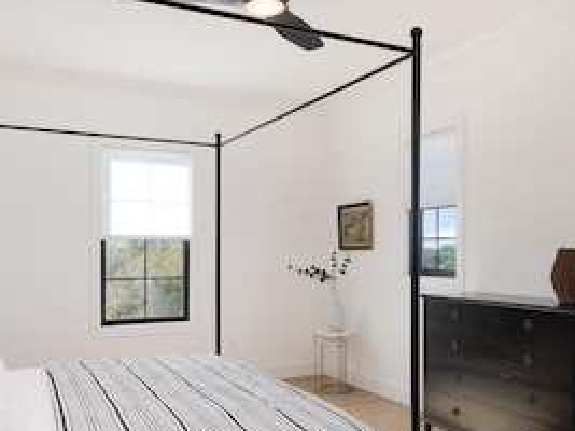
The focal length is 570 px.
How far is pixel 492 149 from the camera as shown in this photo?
4.00m

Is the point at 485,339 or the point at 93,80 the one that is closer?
the point at 485,339

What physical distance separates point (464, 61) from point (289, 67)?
51.9 inches

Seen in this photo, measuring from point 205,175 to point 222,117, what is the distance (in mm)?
598

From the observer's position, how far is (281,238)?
555 cm

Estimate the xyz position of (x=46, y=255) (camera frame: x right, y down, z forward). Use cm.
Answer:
(-195, 33, 446)

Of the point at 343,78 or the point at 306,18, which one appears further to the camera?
the point at 343,78

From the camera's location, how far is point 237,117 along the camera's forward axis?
542cm

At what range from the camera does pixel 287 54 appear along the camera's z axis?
4343 millimetres

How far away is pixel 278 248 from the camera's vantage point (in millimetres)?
5539

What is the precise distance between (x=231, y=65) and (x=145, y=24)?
952 millimetres

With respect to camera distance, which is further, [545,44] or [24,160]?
[24,160]

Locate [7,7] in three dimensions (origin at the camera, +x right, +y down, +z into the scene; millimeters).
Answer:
(-1700, -1245, 3432)

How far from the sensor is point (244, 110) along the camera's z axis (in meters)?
5.47

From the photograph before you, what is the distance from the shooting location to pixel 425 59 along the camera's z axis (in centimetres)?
452

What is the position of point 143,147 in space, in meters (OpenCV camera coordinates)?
(-1.26, -0.57, 4.88)

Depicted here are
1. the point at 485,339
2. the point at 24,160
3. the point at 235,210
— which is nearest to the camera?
the point at 485,339

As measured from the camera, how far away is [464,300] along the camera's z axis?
11.5ft

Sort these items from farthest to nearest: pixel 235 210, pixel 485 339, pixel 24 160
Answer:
pixel 235 210
pixel 24 160
pixel 485 339

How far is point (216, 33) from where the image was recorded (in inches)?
154

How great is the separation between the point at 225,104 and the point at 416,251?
3.63m

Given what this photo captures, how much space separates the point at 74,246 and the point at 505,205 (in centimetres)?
328

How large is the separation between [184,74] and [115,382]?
2.85m
